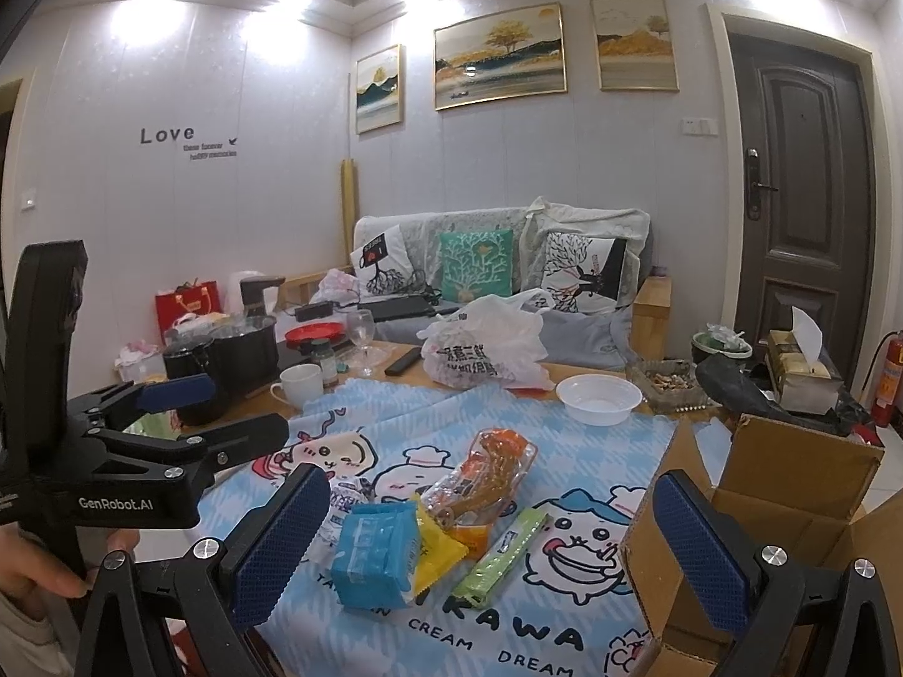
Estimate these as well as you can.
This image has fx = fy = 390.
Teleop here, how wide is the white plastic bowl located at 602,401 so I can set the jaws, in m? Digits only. 0.133
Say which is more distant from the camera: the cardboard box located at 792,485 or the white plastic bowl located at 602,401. white plastic bowl
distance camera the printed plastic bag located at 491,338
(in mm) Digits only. 638
